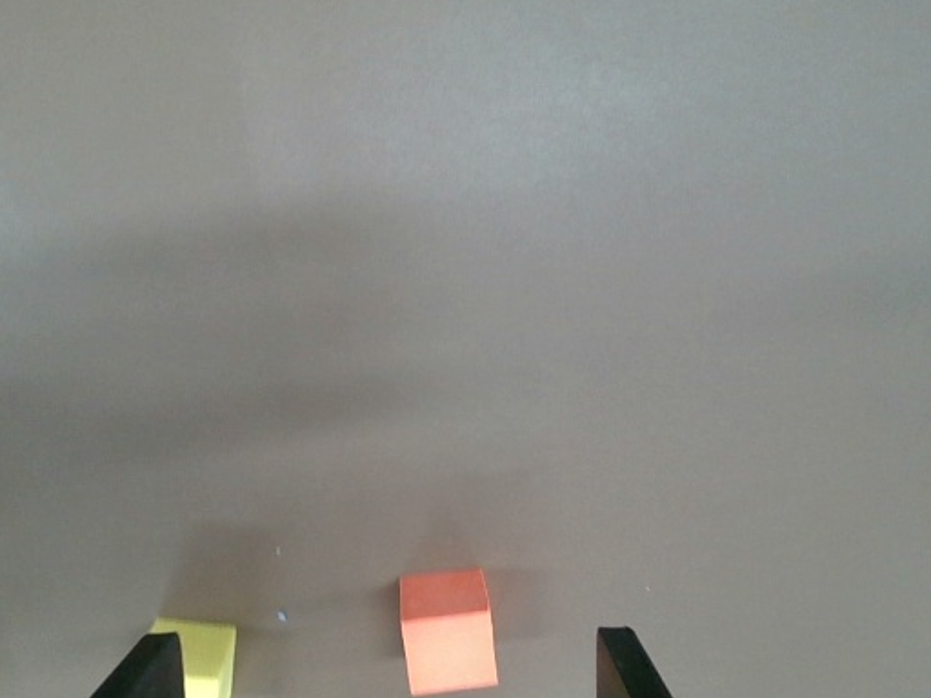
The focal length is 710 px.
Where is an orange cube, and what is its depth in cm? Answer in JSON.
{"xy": [450, 631], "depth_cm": 48.1}
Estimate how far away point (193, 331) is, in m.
0.468
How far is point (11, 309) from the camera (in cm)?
45.7
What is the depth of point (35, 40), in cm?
41.3
